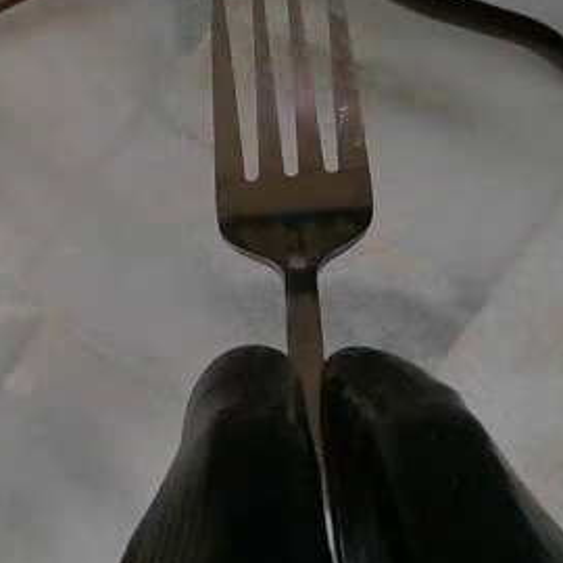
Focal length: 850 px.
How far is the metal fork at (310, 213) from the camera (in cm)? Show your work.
Real span: about 2.2 cm
Edge pixels: (220, 218), (372, 210)
Span in the image = sqrt((372 - 220)^2 + (218 - 210)^2) = 152 px
Depth = focal length * real span / span in the image = 850 * 2.2 / 152 = 12.3 cm
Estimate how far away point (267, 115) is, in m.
0.128
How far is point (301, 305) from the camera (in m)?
0.111
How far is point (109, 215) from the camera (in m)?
0.686
